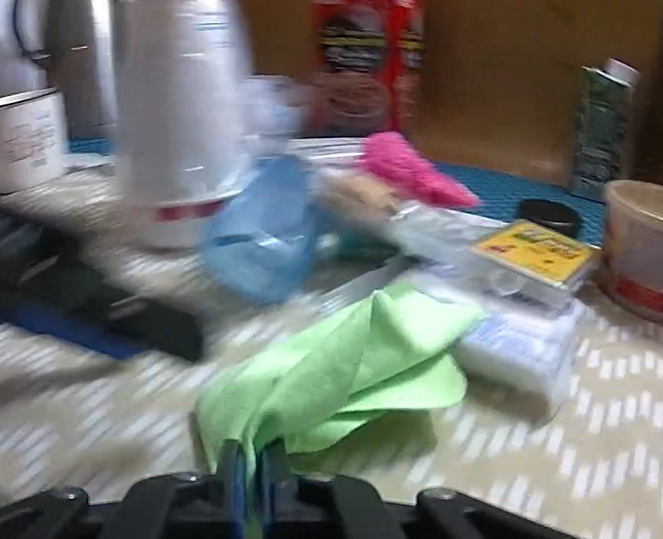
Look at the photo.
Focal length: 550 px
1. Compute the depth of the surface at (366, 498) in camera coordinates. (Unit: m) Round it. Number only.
0.09
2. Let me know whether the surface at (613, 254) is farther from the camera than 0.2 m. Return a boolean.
true
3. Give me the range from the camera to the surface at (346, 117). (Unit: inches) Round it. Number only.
20
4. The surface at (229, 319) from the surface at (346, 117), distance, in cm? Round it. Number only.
32
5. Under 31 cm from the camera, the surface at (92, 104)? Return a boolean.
false
